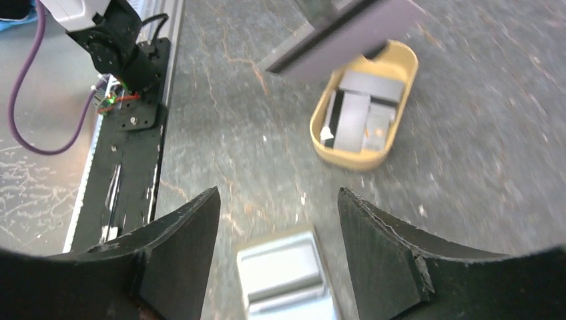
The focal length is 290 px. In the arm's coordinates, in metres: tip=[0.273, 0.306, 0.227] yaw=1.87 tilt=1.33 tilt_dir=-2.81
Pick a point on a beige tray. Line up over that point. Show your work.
Beige tray: pixel (396, 63)
Where the gripper would land: (306, 250)
Offset right in the image ≈ 0.141 m
Offset up in the image ≈ 0.260 m
Image right, in the arm's axes = (cos(yaw), sin(yaw)) = (cos(1.87), sin(1.87)) = (-0.295, 0.956)
Image up, in the arm's axes = (-sin(yaw), cos(yaw)) = (-0.956, -0.295)
Move = offset right · image right + offset up · image up = 0.141 · (-0.295, 0.956) + 0.260 · (-0.956, -0.295) = (-0.290, 0.058) m
Goal = tip + move = (0.273, 0.306) + (-0.290, 0.058) = (-0.017, 0.364) m
Length of the move = √((-0.290)² + 0.058²) = 0.296 m
Lined up already (within 0.02 m)? 0.296 ≥ 0.02, so no
